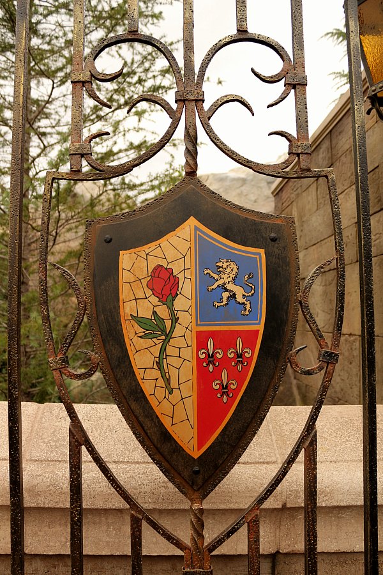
Query: How far from the camera would you say the iron scroll curl @ [232, 98] is (cm)?
Result: 114.4 cm.
Query: Give me the depth of the red panel @ [217, 374]. (Unit: cm)
Result: 110.9 cm.
Query: Give the 3D distance separating the iron scroll curl @ [232, 98] and the blue panel @ [202, 280]. (Unit: cm)
Result: 35.6 cm.
Query: depth from camera for the blue panel @ [202, 280]
(Unit: cm)
Result: 111.6 cm.
Query: Estimate depth: pixel [161, 350]. (Unit: cm)
Result: 111.0 cm.
Query: Where along the depth axis is the shield @ [192, 326], counting from the camera (cm)?
Result: 111.1 cm.
Query: Could you estimate how far pixel [172, 220] is from the camera (cm)?
Result: 112.6 cm.
